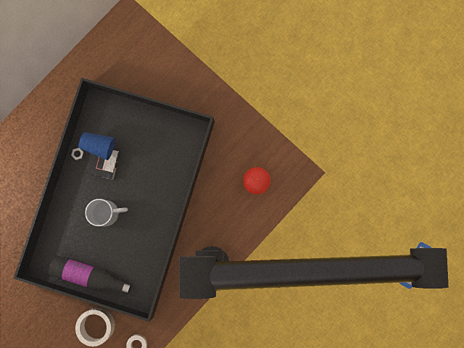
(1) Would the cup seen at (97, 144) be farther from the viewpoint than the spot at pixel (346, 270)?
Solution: Yes
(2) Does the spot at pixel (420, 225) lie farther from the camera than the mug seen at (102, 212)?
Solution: Yes
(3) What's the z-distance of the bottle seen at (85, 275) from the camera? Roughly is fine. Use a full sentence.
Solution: In this image, the depth of the bottle seen at (85, 275) is roughly 1.6 metres.
